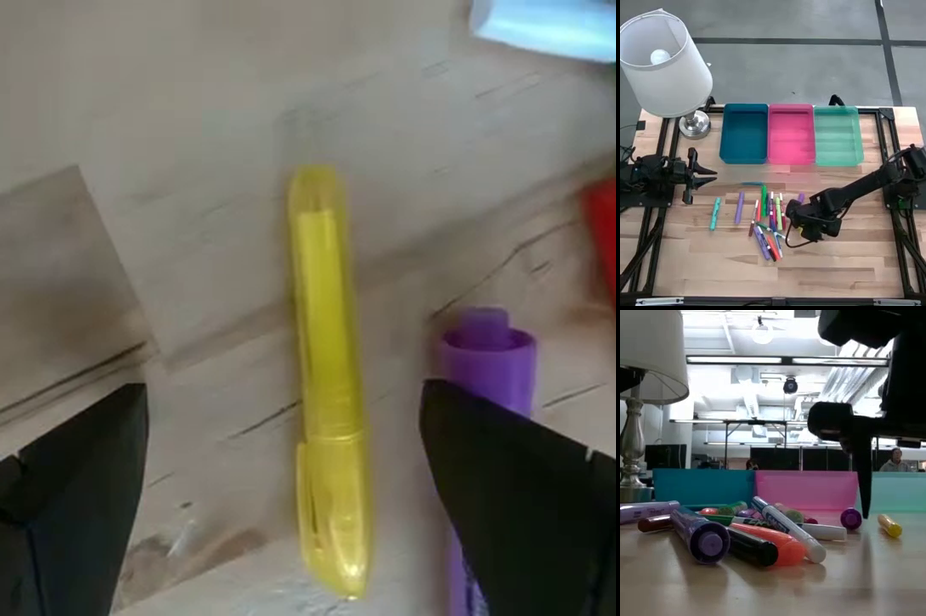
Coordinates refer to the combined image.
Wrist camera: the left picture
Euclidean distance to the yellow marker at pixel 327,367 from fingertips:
1.0cm
